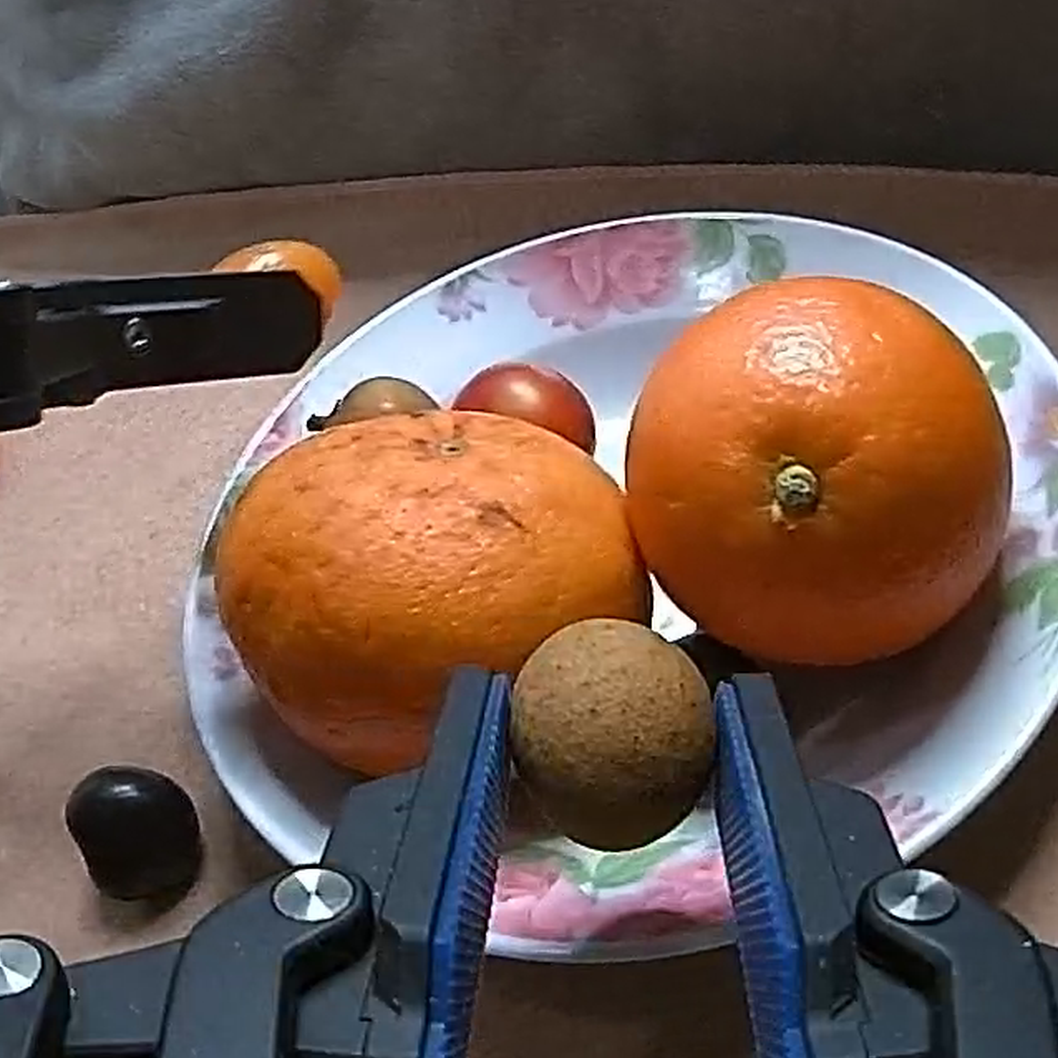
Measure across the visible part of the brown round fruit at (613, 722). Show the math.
Real span ~ 2.8 cm
Endpoints: (613, 621), (613, 848)
Apparent span = 848 - 621 = 227 px
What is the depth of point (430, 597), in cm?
14.3
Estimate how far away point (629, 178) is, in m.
0.285
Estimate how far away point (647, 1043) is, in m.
0.141
